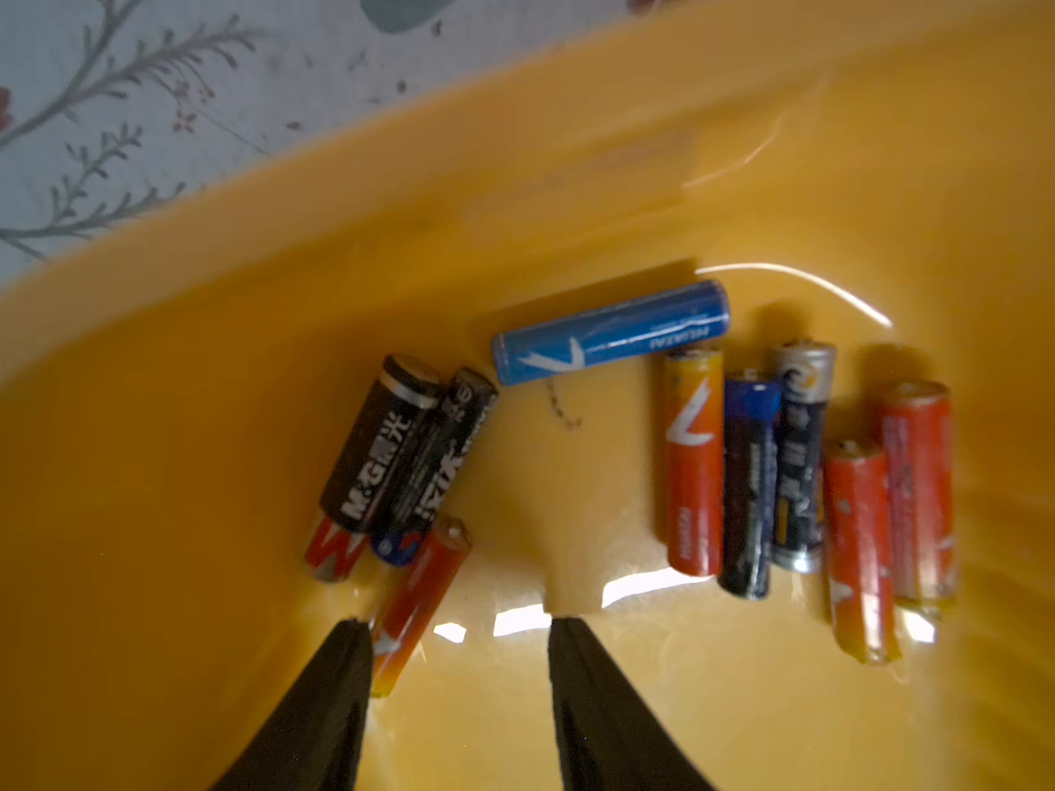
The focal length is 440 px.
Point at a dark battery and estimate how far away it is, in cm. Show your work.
Pixel: (754, 393)
Edge pixels: (746, 597), (753, 370)
Span in pixels = sqrt((753 - 746)**2 + (597 - 370)**2) = 227 px
Actual span ~ 4.3 cm
Distance = focal length * actual span / span in pixels = 440 * 4.3 / 227 = 8.3 cm
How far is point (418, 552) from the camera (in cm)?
9.5
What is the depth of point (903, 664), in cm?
9.5
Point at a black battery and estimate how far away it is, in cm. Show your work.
Pixel: (390, 426)
Edge pixels: (343, 527), (421, 363)
Span in pixels = sqrt((421 - 343)**2 + (527 - 363)**2) = 182 px
Actual span ~ 3.6 cm
Distance = focal length * actual span / span in pixels = 440 * 3.6 / 182 = 8.7 cm
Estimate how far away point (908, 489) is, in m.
0.084
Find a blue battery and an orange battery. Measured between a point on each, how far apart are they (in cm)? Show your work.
Blue battery: pixel (680, 317), depth ~ 8.0 cm
Orange battery: pixel (416, 597), depth ~ 9.4 cm
Gap across the image ~ 7.3 cm
Depth gap = 9.4 - 8.0 = 1.4 cm
Straight-line distance = sqrt(gap across the image**2 + depth gap**2) = sqrt(7.3**2 + 1.4**2) = 7.4 cm
